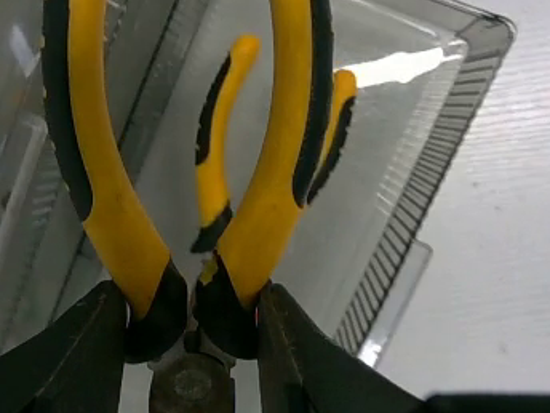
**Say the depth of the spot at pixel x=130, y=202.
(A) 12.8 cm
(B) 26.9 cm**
A

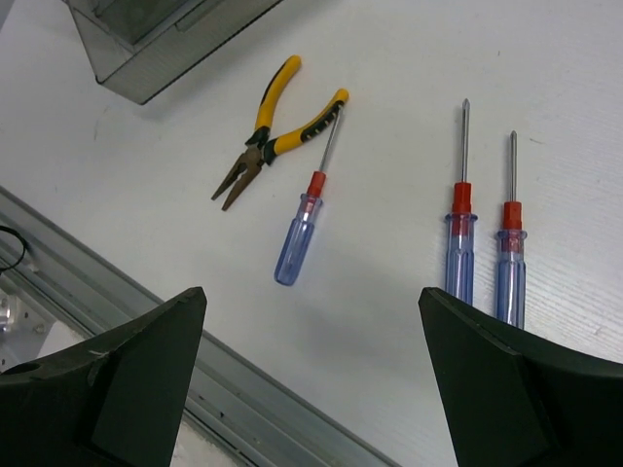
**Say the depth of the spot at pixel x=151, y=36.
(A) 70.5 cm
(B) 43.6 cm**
B

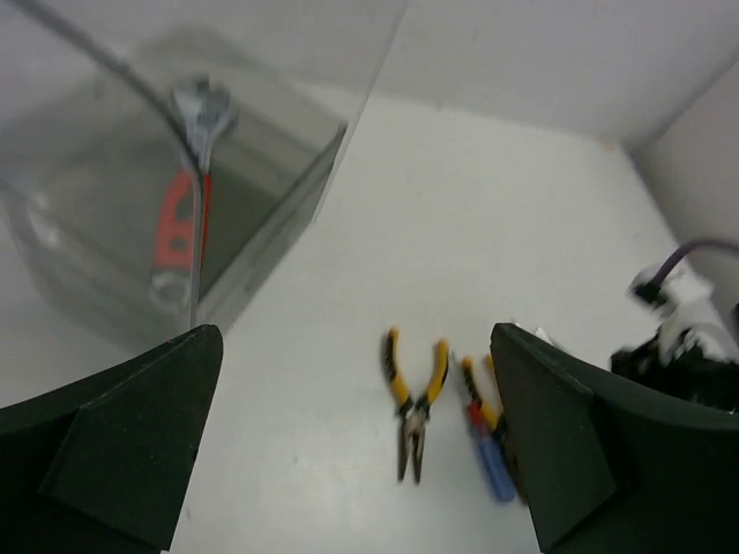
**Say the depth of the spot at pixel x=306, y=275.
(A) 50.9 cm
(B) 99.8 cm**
A

